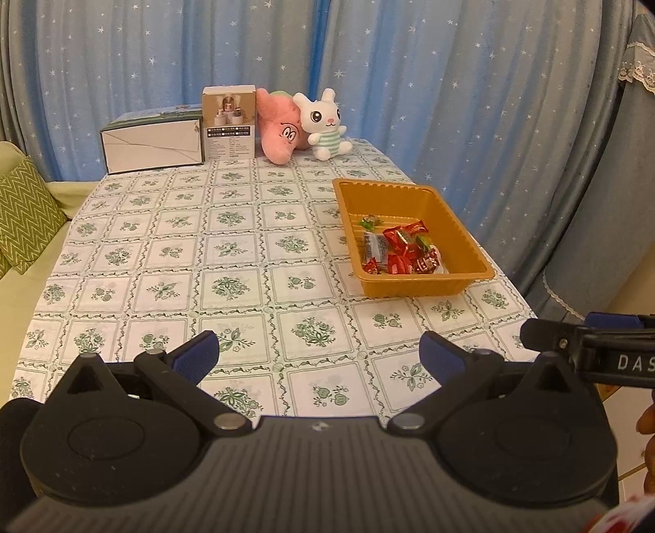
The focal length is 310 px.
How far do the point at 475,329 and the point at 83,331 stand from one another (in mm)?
560

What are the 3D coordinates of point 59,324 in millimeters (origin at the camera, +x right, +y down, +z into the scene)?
(-378, 95, 318)

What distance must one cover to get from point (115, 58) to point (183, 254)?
37.84 inches

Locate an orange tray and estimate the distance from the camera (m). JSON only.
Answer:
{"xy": [459, 224], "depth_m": 0.496}

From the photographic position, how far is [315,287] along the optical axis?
1.443 ft

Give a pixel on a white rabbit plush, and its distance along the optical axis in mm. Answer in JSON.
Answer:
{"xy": [324, 123], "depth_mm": 728}

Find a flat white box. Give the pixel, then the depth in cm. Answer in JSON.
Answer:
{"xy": [152, 144], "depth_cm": 64.7}

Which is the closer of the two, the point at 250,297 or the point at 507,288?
the point at 250,297

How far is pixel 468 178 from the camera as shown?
1.128m

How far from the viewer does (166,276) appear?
42.4 centimetres

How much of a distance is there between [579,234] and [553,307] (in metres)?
0.347

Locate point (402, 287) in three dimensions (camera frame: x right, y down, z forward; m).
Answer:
(0.113, 0.038, 0.407)

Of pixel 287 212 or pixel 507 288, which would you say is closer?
pixel 507 288

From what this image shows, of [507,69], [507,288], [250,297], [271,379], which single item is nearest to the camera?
[271,379]

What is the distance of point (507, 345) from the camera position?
1.240 feet

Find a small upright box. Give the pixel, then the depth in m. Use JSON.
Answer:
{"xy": [229, 123], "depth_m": 0.693}

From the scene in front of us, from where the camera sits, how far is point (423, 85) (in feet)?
2.932

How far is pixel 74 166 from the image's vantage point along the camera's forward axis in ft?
3.389

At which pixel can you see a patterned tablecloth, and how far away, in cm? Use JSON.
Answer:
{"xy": [229, 246], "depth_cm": 49.2}

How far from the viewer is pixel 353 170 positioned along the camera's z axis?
0.761 m

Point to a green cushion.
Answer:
(25, 217)

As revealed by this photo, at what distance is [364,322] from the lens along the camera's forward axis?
0.400m

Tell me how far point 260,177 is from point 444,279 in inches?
18.67
